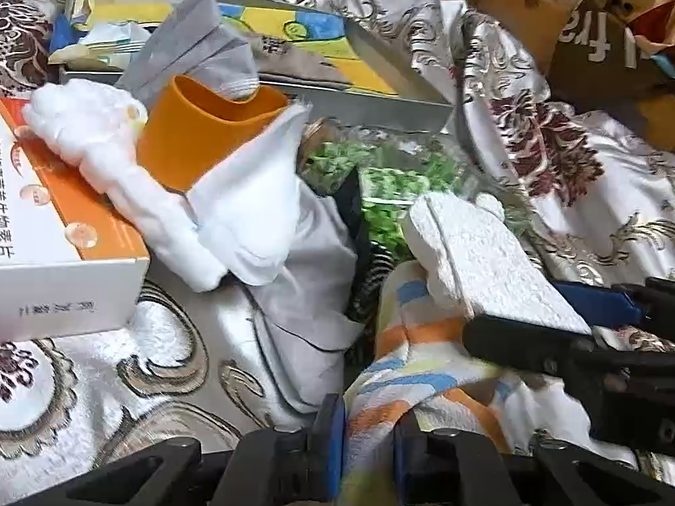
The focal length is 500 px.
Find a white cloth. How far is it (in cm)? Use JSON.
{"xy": [234, 223], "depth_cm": 21.5}
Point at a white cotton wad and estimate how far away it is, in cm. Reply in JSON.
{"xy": [480, 271], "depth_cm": 19.6}
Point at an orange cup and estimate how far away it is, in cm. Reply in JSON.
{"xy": [194, 128], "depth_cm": 18.7}
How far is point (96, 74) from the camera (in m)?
0.260
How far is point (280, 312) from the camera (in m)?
0.240
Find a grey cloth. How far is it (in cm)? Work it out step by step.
Location: (304, 331)
Opposite edges: (255, 302), (349, 293)
Size in the image = sqrt((349 - 255)**2 + (302 - 293)**2) = 94 px
True size ~ 4.8 cm
Distance = focal length * true size / size in the image = 500 * 4.8 / 94 = 25.5 cm
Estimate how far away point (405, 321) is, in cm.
18.7
